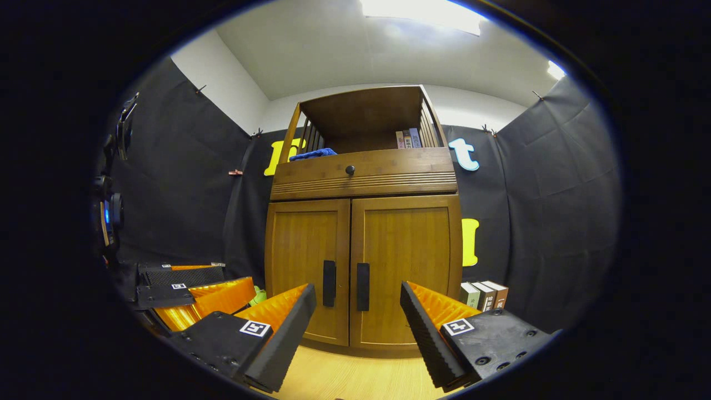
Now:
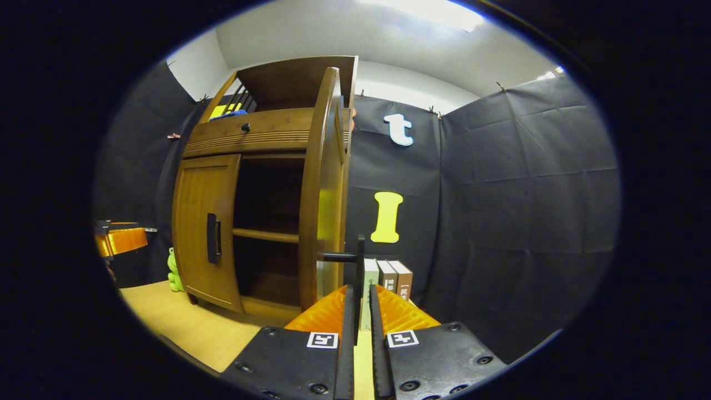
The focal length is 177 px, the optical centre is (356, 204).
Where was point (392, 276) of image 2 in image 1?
[491, 294]
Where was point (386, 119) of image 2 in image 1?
[451, 145]
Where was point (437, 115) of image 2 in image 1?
[491, 133]
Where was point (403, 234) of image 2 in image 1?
[481, 256]
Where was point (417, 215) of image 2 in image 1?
[492, 236]
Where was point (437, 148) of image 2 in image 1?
[499, 168]
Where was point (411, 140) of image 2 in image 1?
[477, 164]
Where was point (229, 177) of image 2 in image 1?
[341, 222]
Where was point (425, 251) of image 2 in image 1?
[501, 269]
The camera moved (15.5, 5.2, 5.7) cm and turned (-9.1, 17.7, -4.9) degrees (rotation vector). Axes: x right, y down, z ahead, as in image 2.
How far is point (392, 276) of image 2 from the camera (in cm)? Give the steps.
In image 1: (491, 294)
Lens distortion: too large to triangulate
Depth ≈ 44.9 cm
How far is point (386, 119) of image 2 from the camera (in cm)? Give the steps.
In image 1: (451, 145)
Lens distortion: too large to triangulate
Depth ≈ 103.1 cm
